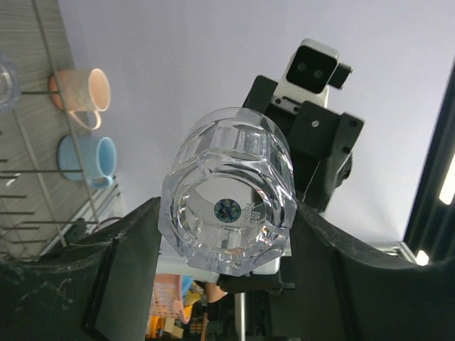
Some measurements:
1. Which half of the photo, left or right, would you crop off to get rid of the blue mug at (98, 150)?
left
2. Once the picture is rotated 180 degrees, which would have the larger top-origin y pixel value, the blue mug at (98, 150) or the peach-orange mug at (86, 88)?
the peach-orange mug
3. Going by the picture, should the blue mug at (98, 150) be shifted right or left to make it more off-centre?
left
